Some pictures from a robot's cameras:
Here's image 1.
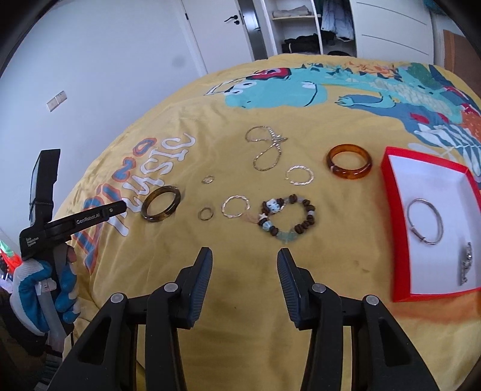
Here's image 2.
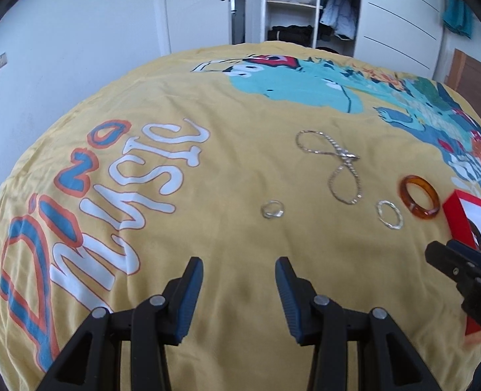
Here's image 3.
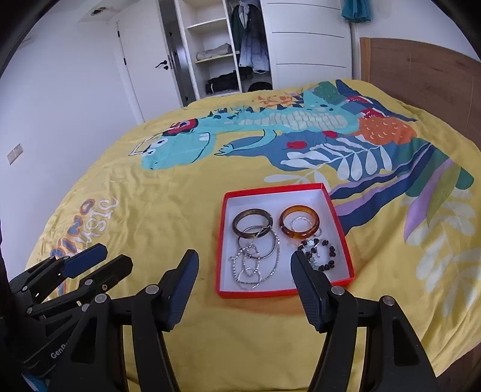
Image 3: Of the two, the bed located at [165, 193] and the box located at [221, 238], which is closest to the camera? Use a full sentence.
Of the bed located at [165, 193] and the box located at [221, 238], the shallower in depth is the box.
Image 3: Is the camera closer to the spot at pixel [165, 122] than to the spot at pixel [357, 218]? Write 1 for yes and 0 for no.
0
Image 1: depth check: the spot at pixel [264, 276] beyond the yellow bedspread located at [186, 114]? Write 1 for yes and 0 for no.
0
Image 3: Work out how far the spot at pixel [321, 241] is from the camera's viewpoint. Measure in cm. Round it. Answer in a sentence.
The distance from the camera to the spot at pixel [321, 241] comes out to 30 cm.
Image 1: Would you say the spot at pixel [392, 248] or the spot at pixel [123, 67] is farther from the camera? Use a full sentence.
Between the spot at pixel [392, 248] and the spot at pixel [123, 67], the greater distance from the camera belongs to the spot at pixel [123, 67].
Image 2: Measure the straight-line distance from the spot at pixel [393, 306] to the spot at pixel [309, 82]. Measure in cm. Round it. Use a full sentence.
The Euclidean distance from the spot at pixel [393, 306] to the spot at pixel [309, 82] measures 51 cm.
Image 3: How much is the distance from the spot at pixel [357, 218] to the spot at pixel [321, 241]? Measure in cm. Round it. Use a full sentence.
The vector from the spot at pixel [357, 218] to the spot at pixel [321, 241] has a length of 9 cm.
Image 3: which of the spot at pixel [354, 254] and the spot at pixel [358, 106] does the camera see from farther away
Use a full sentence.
Between the spot at pixel [354, 254] and the spot at pixel [358, 106], the more distant from the lens is the spot at pixel [358, 106].
